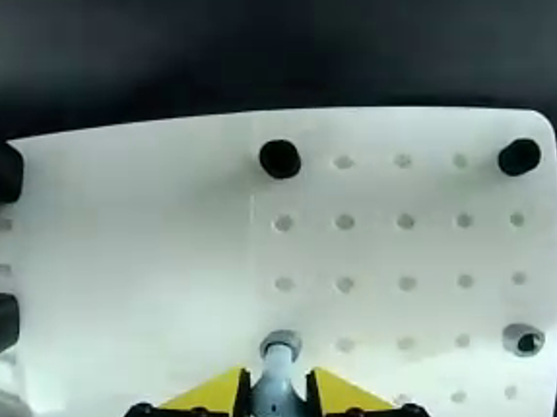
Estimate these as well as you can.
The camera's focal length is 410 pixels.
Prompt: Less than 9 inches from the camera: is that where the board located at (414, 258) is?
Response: Yes

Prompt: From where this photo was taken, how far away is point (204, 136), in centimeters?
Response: Around 14.5 centimeters.

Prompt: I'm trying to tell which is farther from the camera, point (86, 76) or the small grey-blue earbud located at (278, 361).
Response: Point (86, 76) is deeper.

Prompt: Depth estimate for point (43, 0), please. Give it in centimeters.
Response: Depth: 18.0 centimeters.

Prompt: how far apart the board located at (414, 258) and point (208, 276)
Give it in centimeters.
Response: roughly 6.9 centimeters

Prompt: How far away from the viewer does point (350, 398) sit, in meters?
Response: Roughly 0.087 meters.

